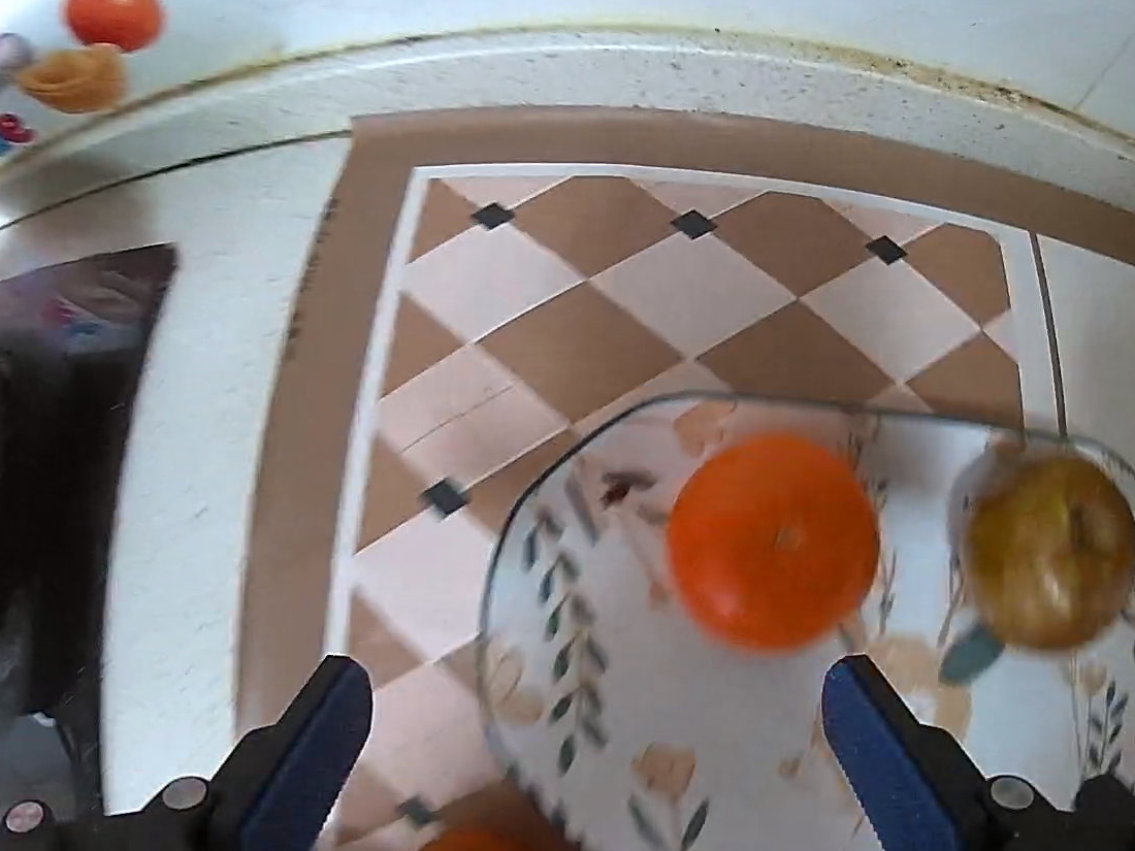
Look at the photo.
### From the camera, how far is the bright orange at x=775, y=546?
Approximately 162 millimetres.

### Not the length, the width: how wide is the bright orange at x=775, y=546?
About 60 millimetres across.

